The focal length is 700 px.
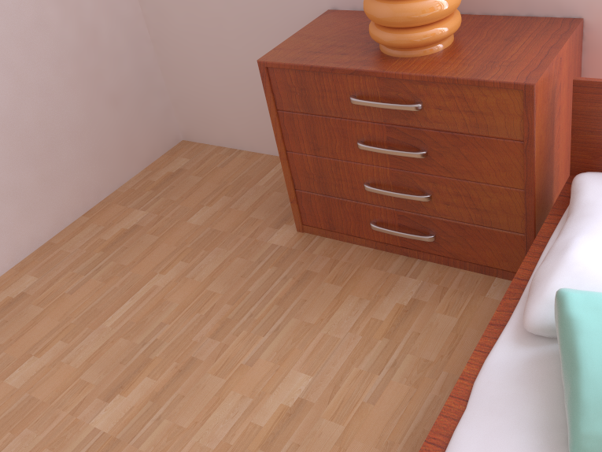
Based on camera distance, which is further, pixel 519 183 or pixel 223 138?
pixel 223 138

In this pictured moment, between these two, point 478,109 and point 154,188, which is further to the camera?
point 154,188

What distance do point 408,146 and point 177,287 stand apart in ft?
2.87

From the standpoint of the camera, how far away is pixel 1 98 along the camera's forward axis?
235 centimetres

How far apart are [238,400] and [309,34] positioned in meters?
1.10

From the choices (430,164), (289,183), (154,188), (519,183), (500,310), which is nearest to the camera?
(500,310)

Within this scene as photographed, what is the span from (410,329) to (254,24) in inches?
49.4

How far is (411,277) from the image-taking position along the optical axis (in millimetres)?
2071

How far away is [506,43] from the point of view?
1800mm

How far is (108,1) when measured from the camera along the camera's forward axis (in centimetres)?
263

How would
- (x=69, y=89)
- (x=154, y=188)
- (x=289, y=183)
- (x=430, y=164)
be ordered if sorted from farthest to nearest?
(x=154, y=188) > (x=69, y=89) > (x=289, y=183) > (x=430, y=164)

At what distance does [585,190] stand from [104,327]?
1429 millimetres

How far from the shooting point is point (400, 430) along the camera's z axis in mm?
1641

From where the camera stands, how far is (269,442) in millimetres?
1685

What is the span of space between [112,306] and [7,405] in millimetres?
416

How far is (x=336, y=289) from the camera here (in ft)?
6.86

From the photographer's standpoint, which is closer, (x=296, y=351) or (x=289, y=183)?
(x=296, y=351)

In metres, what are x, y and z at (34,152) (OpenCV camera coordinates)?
(-0.94, -0.26, 2.50)

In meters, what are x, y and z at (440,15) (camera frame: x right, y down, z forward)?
(0.36, -0.54, 1.76)

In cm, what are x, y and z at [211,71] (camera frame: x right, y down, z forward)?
(-35, -61, 275)

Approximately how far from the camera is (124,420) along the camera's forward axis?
6.01 feet

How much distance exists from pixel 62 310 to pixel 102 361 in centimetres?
32

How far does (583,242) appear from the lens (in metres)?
1.44
